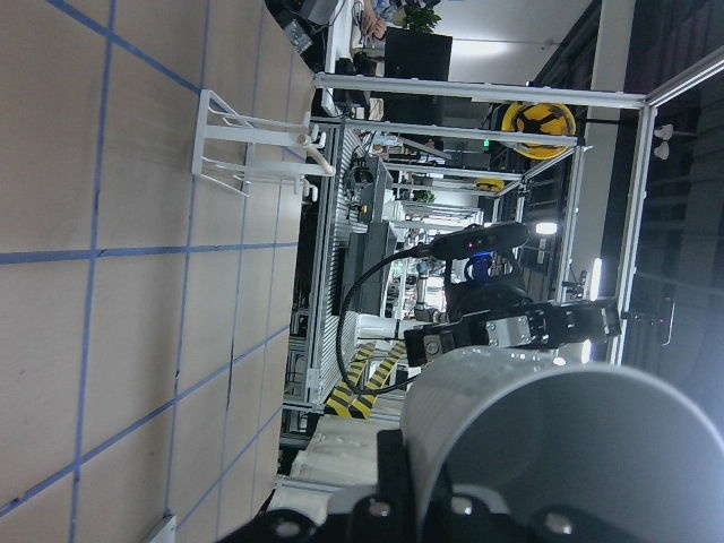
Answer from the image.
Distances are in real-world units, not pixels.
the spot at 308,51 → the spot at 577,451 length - 1451 mm
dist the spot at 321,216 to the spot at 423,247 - 1603 mm
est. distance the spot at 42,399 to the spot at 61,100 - 298 mm
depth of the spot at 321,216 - 2060 mm
